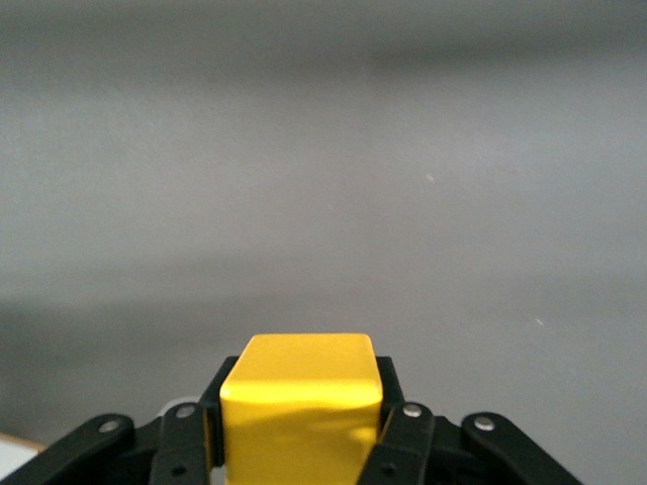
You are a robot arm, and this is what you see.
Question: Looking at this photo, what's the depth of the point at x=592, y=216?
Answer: 46.0 cm.

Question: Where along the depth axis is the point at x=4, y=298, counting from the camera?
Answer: 50.9 cm.

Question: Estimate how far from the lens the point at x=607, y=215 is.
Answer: 46.0 cm.

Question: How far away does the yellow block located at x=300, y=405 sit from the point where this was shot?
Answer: 11.7 cm.

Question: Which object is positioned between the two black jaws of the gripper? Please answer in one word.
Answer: Block

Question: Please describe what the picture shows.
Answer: The picture shows a black gripper with a glossy yellow block between its jaws, set against a mostly plain grey surface.

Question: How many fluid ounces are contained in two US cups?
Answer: Two US cups contain 16 US fluid ounces.

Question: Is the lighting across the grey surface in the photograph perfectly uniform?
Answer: No, the grey surface shows both lighter areas and darker, shadowed areas.

